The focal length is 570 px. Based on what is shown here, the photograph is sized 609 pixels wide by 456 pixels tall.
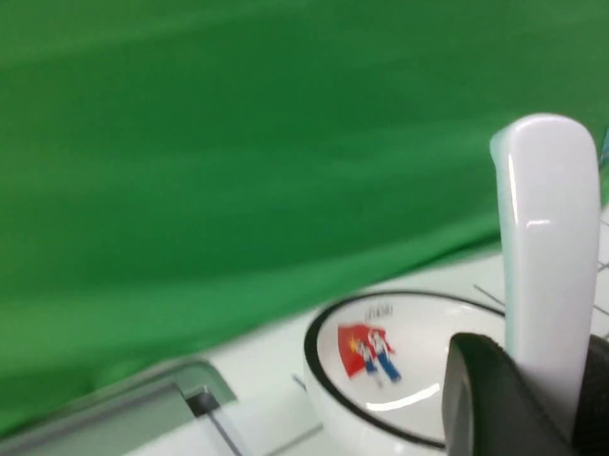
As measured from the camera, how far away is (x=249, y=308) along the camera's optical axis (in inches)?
11.17

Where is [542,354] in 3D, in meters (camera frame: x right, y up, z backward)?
(0.042, -0.023, -0.102)

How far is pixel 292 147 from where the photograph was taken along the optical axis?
25.3cm

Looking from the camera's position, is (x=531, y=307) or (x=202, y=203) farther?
(x=202, y=203)

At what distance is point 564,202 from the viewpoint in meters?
0.101

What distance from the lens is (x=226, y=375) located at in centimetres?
28.4

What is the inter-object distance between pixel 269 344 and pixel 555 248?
218mm

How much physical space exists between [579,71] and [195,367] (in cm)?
30.6

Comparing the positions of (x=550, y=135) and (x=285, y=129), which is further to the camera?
(x=285, y=129)

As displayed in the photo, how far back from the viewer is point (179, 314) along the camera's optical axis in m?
0.263

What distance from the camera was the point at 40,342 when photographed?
0.760 ft

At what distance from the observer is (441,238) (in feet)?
1.200

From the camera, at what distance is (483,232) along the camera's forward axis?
0.386 meters

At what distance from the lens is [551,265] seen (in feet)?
0.332

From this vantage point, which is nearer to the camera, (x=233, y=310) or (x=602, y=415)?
(x=602, y=415)

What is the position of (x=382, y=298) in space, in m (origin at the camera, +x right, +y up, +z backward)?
(0.040, -0.036, -0.288)

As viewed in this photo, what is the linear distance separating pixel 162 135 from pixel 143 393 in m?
0.126

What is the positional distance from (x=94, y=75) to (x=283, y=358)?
16.5 centimetres

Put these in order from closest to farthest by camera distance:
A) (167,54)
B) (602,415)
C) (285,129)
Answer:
(602,415) < (167,54) < (285,129)

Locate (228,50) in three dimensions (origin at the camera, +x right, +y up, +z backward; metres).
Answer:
(-0.029, 0.068, -0.219)

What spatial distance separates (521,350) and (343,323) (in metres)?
0.180

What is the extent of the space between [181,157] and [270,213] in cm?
5.4

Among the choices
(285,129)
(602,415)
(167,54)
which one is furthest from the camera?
(285,129)
